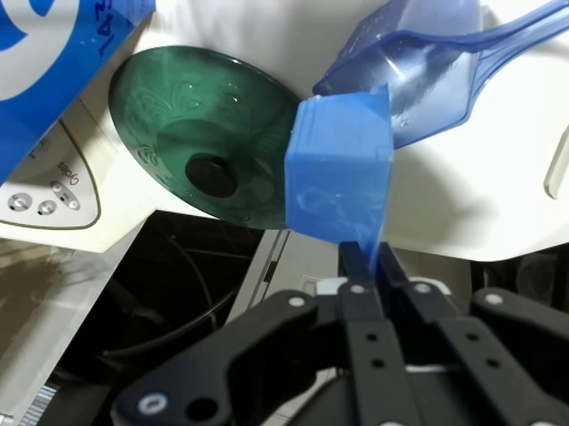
Input: I want to know how far pixel 420,125 is from pixel 332,303.
A: 0.087 m
B: 0.281 m
C: 0.049 m
D: 0.156 m
Output: D
Input: I want to know how far pixel 114,142 is from pixel 116,69.
A: 0.057 m
B: 0.115 m
C: 0.231 m
D: 0.028 m
Output: B
Input: I want to know how far pixel 43,39 is from pixel 258,292.
A: 1.527 m
B: 0.835 m
Output: A
Input: Tell me whether pixel 258,292 is closer to the camera than pixel 116,69.
A: Yes
B: No
Output: B
Input: What's the distance to pixel 292,48 from the camera position?
A: 0.175 m
B: 0.096 m
C: 0.318 m
D: 0.053 m
Output: C
Input: which one is more distant pixel 114,142 or pixel 420,125
A: pixel 114,142
B: pixel 420,125
Output: A
Input: Is it more than 0.4 m from the camera to pixel 43,39?
A: No
B: Yes
Output: A
Input: So how far away from us is pixel 332,303 in this picture?
A: 0.075 m
B: 0.127 m
C: 0.045 m
Output: B
